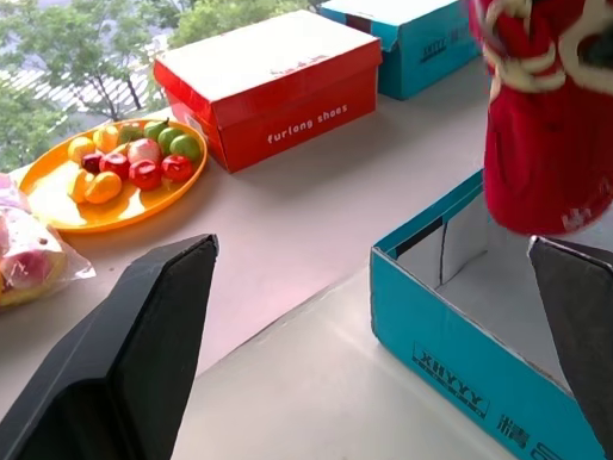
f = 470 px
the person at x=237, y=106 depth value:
can't see any person
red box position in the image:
x=268, y=85
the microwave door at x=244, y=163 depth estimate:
not visible
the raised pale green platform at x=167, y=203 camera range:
raised pale green platform not visible
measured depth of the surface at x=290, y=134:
496 millimeters
